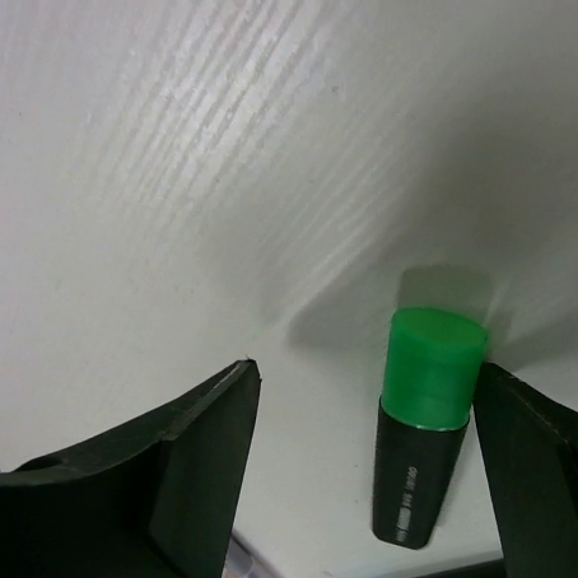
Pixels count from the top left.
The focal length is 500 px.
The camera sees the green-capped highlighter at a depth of 12.4 cm.
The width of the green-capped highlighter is 2.4 cm.
